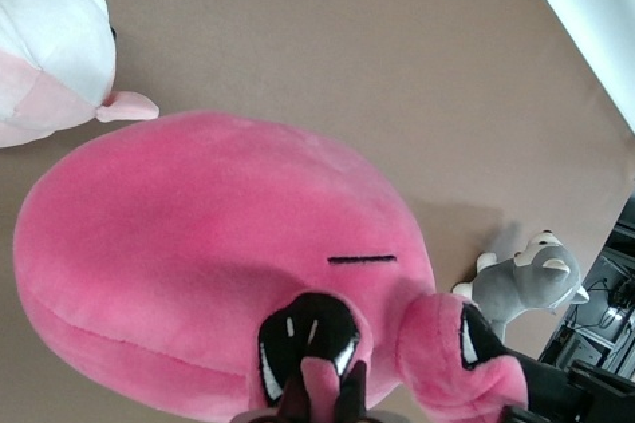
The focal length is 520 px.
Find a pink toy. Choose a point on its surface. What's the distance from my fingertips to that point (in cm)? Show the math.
Where the fingertips would meet: at (327, 409), depth: about 16.4 cm
Pink toy: at (196, 248), depth: about 19.0 cm
Forward = object depth - fingertip depth = 19.0 - 16.4 = 2.6 cm
Right of the fingertips: about -5.0 cm
Down from the fingertips: about -4.9 cm
Total distance = sqrt(forward^2 + right^2 + down^2) = sqrt(2.6^2 + (-5.0)^2 + (-4.9)^2) = 7.5 cm
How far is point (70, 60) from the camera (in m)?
0.319
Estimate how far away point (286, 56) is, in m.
0.572
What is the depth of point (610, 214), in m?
1.146
